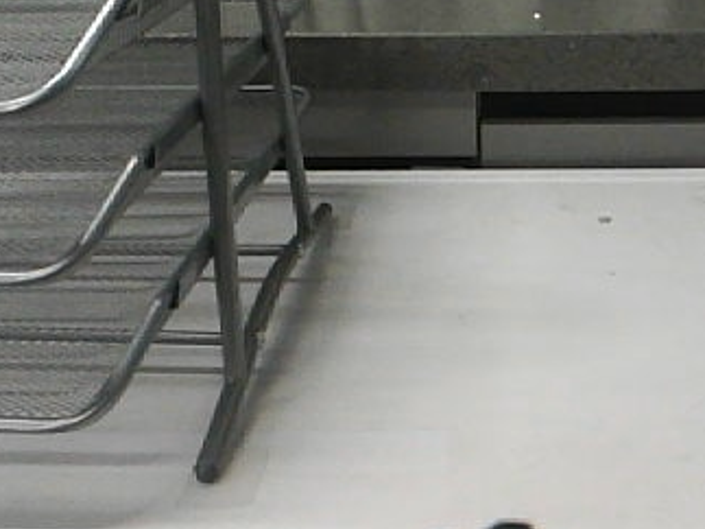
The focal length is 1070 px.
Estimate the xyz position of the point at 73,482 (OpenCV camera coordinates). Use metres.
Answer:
(-0.114, 0.090, 0.455)

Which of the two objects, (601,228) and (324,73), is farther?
(324,73)

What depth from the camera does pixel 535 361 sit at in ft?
1.679

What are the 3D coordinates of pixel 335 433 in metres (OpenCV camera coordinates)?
(-0.008, 0.074, 0.470)

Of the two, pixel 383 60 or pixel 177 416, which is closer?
pixel 177 416

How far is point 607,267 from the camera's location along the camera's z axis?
1.966ft

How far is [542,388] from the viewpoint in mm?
489

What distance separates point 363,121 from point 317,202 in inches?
2.83

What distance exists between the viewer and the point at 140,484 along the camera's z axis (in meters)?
0.449

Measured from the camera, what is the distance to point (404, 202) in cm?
70.6

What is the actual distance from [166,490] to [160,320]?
0.070m

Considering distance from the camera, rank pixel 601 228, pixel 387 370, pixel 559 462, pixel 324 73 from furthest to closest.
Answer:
pixel 324 73 → pixel 601 228 → pixel 387 370 → pixel 559 462

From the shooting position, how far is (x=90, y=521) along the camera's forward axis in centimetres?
42.9

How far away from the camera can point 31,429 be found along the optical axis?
1.347 feet

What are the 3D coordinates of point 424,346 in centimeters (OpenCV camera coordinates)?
(3.6, 4.1, 53.4)

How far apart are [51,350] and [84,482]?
0.360ft

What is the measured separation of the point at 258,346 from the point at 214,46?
141 millimetres

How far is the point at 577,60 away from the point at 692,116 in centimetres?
9.1

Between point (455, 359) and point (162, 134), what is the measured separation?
18.1cm

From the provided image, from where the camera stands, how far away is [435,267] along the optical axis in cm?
61.6

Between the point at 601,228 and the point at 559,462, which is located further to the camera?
the point at 601,228

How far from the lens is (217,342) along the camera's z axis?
52.9cm

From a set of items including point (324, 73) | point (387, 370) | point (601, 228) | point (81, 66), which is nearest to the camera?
point (81, 66)
